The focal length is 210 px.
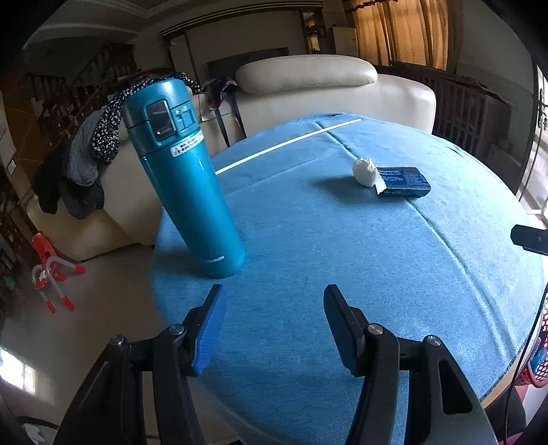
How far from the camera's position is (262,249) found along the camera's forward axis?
0.928 ft

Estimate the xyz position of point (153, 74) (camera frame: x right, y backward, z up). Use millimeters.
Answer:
(-1769, -2024, 2370)

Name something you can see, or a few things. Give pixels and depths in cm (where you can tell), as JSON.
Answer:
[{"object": "crumpled white paper ball", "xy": [365, 170], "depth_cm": 32.1}, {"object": "long white straw", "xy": [283, 144], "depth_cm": 52.6}, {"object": "red mesh basket", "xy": [539, 363]}, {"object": "flat blue carton", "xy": [404, 181], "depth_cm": 28.5}, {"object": "tall teal flask", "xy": [182, 178], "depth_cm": 16.2}]

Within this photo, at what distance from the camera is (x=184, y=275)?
26.7cm

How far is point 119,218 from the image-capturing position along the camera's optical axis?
0.901 m

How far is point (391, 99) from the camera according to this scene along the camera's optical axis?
1.997ft

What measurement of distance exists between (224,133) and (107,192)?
0.633 m

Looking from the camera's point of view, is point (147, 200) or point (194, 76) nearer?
point (147, 200)

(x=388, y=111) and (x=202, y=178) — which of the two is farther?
(x=388, y=111)

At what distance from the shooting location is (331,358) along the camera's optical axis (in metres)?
0.170

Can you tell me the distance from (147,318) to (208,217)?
1010 millimetres

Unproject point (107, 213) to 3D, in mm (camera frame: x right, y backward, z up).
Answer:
(-963, -933, 126)

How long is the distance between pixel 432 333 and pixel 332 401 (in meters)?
0.125

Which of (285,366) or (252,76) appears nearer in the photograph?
(285,366)

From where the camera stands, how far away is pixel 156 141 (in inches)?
5.04

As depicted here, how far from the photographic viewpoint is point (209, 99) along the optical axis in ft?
1.988

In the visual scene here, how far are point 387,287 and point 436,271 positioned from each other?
0.079m

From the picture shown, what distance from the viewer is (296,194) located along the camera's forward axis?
0.356 m
